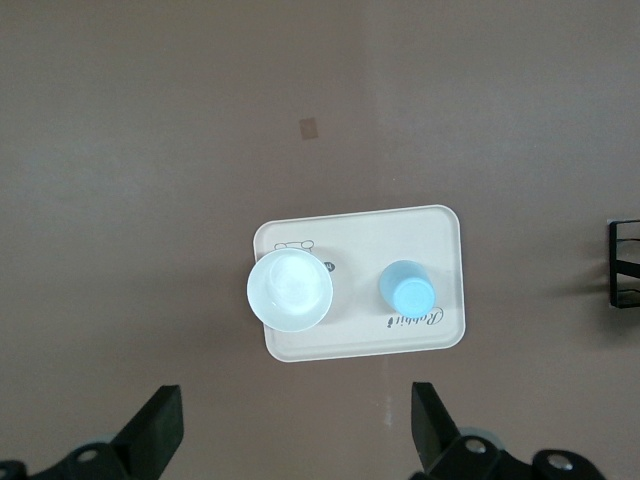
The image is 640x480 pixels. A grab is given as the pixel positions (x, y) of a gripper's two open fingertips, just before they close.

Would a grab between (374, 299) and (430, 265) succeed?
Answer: Yes

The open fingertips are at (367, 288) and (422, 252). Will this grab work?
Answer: No

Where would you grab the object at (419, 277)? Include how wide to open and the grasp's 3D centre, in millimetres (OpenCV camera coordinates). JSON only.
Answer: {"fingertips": [[384, 307], [430, 271]], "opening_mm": 78, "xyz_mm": [114, 62, 526]}

